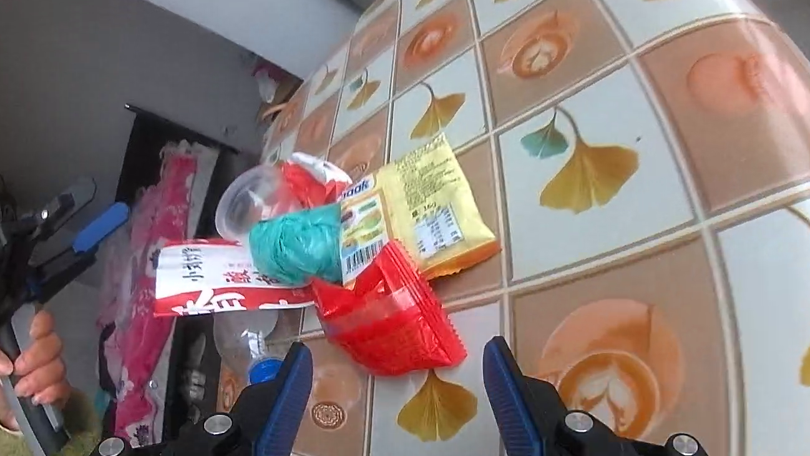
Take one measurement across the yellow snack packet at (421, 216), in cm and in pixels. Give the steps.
Physical size ≈ 8.5 cm
Opposite edges: (341, 257), (471, 192)
Size in pixels = √((471 − 341)² + (257 − 192)²) = 145 px
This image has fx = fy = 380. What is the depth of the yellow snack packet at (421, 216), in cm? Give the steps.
Depth = focal length × physical size / size in pixels = 380 × 8.5 / 145 = 22.3 cm
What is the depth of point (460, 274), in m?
0.204
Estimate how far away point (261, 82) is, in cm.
125.4
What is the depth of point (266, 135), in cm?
61.1
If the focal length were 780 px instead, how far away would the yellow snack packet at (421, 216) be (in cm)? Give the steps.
Depth = focal length × physical size / size in pixels = 780 × 8.5 / 145 = 45.7 cm
